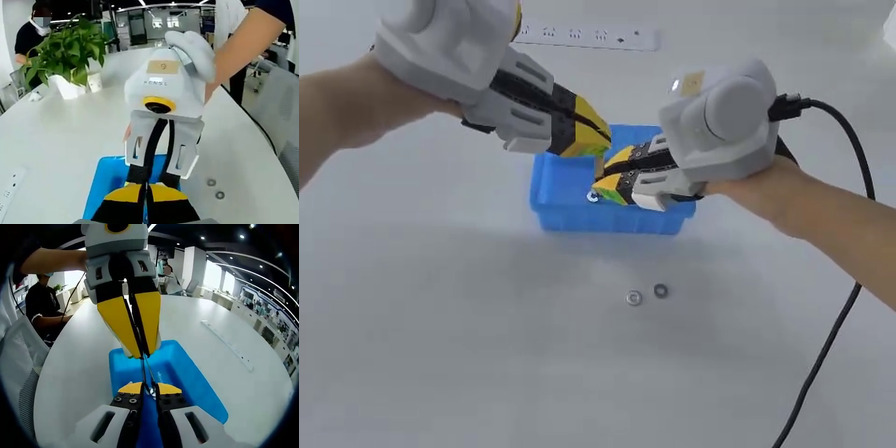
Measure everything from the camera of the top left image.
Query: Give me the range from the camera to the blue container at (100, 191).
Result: ~7.5 inches
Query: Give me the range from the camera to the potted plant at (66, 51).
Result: ~16.8 inches
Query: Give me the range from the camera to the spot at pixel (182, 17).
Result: ~193.2 inches
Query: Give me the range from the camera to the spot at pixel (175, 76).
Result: ~4.5 inches
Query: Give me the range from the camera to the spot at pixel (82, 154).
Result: ~12.2 inches
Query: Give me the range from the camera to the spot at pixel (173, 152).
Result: ~6.3 inches
